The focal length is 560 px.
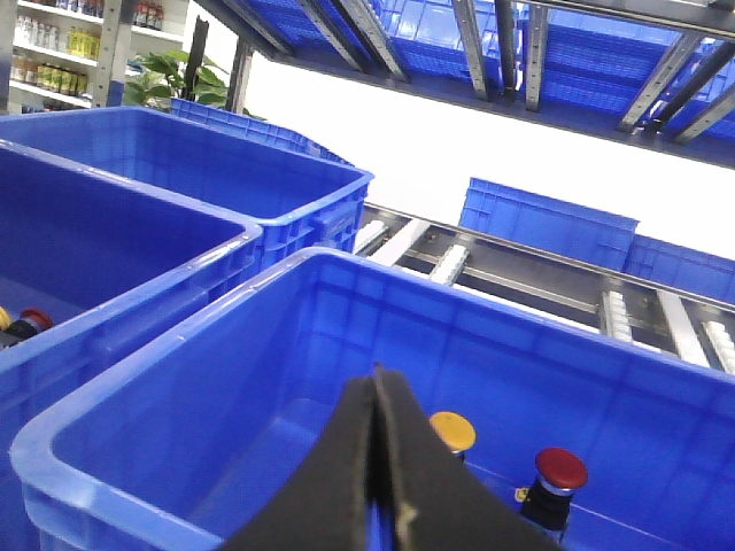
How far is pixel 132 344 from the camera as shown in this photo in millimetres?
355

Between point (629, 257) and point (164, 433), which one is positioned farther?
point (629, 257)

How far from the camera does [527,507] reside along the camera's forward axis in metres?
0.42

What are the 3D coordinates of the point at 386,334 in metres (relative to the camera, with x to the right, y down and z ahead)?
(0.013, 0.062, 0.487)

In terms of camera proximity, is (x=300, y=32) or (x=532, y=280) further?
(x=300, y=32)

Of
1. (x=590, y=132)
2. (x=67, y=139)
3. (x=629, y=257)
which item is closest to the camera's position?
(x=67, y=139)

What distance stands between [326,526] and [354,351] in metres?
0.44

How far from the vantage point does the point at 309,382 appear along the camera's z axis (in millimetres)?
527

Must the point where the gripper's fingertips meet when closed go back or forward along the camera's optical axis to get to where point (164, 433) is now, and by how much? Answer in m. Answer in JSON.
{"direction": "forward", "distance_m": 0.211}

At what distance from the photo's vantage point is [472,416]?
1.586ft

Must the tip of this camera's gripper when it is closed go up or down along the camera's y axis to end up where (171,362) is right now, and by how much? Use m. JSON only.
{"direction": "down", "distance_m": 0.023}

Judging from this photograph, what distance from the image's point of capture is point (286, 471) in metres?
0.45

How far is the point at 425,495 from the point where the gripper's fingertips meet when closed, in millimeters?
45

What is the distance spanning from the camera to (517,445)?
1.567 feet

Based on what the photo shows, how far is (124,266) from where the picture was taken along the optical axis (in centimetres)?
56.0

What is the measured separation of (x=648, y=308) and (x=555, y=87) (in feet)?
2.22

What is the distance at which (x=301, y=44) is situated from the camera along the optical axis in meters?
1.75

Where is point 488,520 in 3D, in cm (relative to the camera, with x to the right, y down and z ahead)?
(1.4, 3.0, 6.7)

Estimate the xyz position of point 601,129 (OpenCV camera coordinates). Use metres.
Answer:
(0.591, -0.346, 1.460)

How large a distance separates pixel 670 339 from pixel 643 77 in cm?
66.7

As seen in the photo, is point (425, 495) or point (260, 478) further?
point (260, 478)

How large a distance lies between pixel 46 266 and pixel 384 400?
23.78 inches

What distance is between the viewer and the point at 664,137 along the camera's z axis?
4.638 feet

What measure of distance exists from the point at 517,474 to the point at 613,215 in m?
0.84

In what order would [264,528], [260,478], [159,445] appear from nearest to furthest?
1. [264,528]
2. [159,445]
3. [260,478]

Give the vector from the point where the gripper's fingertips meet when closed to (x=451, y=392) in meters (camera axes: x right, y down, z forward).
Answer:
(0.068, 0.078, 0.366)
